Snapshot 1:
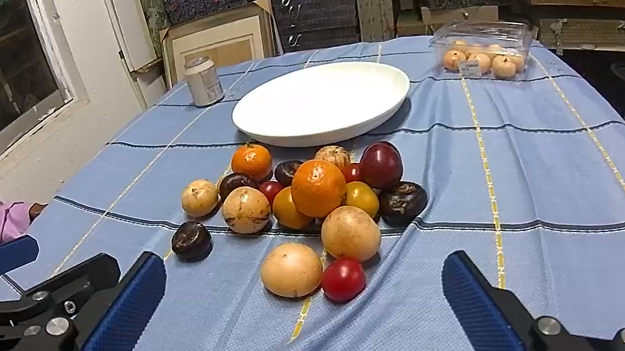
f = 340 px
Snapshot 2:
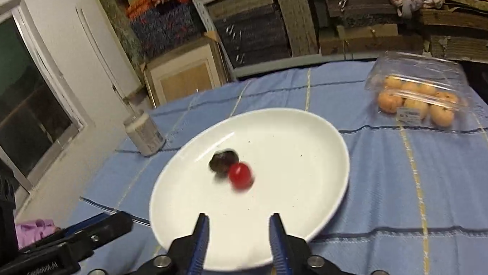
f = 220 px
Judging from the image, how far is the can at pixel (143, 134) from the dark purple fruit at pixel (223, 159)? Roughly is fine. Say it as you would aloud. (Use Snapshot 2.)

two hundred thirty-one millimetres

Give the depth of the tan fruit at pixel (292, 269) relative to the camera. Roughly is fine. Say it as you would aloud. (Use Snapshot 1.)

two hundred thirty-nine millimetres

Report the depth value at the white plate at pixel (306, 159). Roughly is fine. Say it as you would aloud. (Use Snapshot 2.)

two hundred seventy-three millimetres

